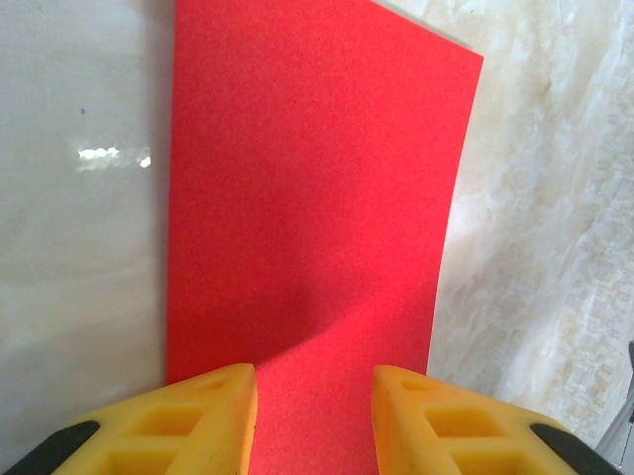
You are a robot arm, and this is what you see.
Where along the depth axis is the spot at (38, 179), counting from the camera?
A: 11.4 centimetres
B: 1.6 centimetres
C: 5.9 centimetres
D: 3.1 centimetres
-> C: 5.9 centimetres
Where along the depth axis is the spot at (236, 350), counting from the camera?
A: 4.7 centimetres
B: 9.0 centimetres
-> B: 9.0 centimetres
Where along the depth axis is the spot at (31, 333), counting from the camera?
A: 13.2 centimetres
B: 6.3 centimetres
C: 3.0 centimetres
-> B: 6.3 centimetres
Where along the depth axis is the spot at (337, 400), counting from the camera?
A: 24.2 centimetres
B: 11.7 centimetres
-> B: 11.7 centimetres
